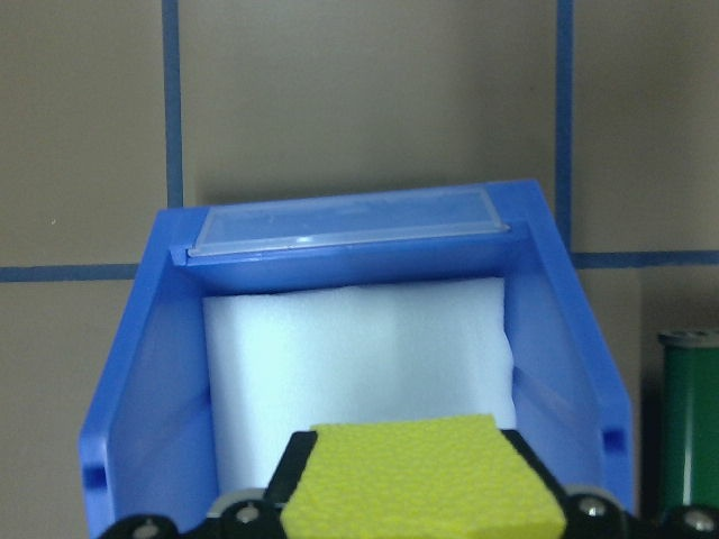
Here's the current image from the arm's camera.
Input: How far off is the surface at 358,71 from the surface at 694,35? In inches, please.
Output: 8.0
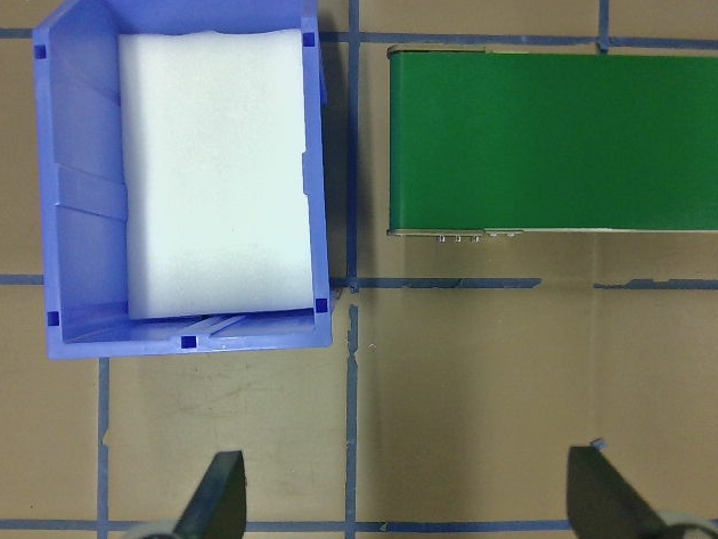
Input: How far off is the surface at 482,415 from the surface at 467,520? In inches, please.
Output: 4.0
